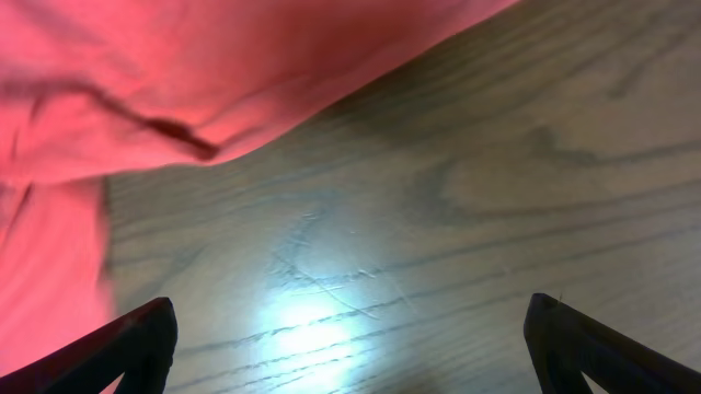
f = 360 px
if the hand moves 300 millimetres straight ahead, does it still fall short of the red cloth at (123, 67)
A. No
B. Yes
=> A
Up or down from the gripper's aim in the wrist cam: how far to the red cloth?
A. up 54 millimetres
B. down 54 millimetres
=> A
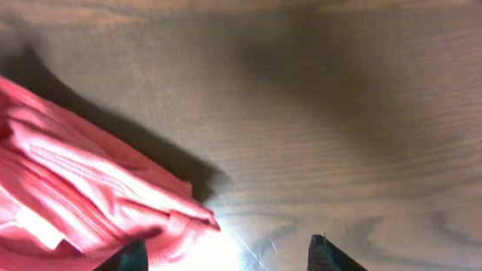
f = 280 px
if the hand moves 200 millimetres straight ahead, does it still fall short of the red cloth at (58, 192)
A. No
B. Yes
=> A
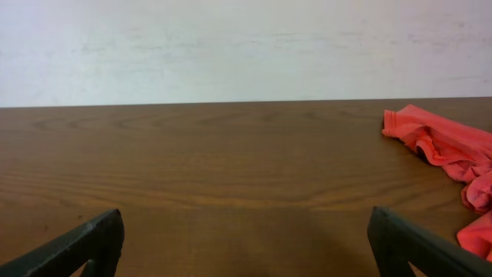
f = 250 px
if the hand moves 400 millimetres straight ahead, does it still fall short of the red cloth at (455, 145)
A. Yes
B. No
=> B
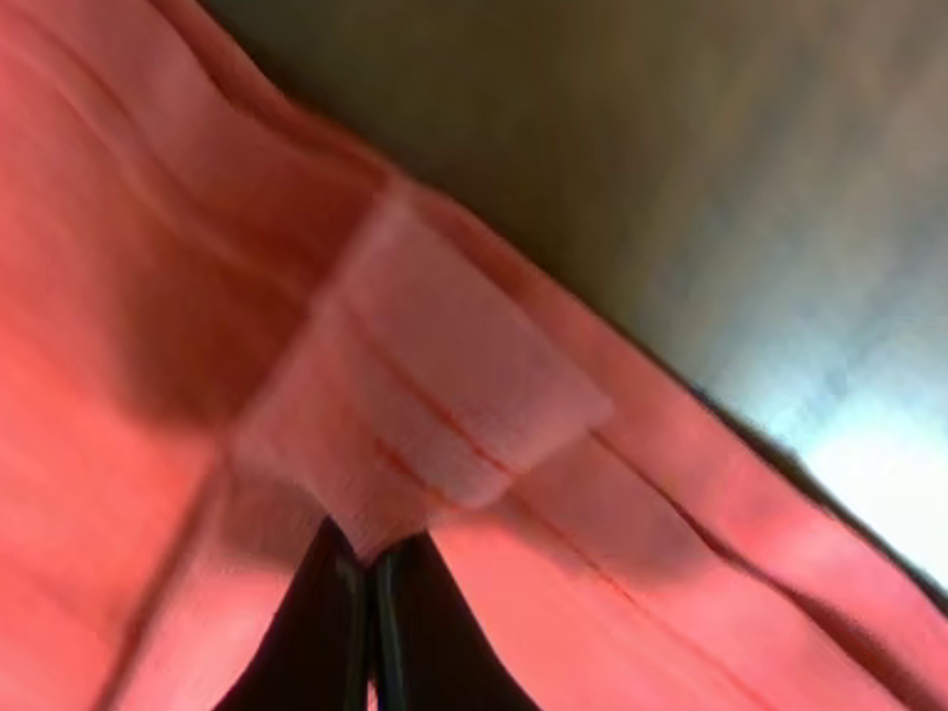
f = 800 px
if the hand moves 10 millimetres straight ahead, does it still fall short of the red cloth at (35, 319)
A. No
B. Yes
=> B
